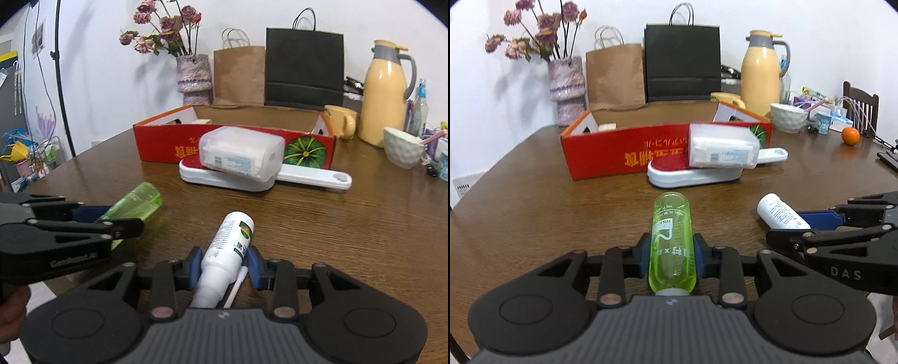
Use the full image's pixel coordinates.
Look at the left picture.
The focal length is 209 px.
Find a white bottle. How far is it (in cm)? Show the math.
Position in the image: (228, 252)
Endpoints: (205, 254), (240, 270)
Apparent size = sqrt((240 - 205)**2 + (270 - 254)**2) = 38 px
Actual size ~ 2.5 cm
Distance = focal length * actual size / apparent size = 209 * 2.5 / 38 = 13.8 cm
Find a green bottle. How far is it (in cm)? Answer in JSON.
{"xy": [134, 203], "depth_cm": 18.9}
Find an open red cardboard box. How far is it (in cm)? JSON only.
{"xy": [168, 143], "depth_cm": 32.4}
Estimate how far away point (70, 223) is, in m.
0.12
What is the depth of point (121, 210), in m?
0.18
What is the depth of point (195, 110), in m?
0.51
